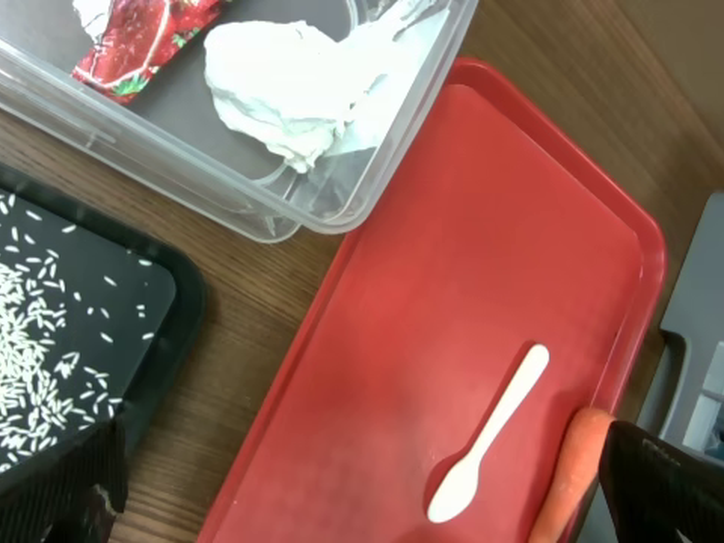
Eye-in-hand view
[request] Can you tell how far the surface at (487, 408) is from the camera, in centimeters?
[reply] 37.5 cm
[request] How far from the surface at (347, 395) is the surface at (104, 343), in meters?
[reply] 0.148 m
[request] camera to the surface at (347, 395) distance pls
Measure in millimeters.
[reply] 322 mm
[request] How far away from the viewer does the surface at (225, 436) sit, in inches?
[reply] 11.4 in
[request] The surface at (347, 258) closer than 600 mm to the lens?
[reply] yep
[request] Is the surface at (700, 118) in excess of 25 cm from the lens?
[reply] yep
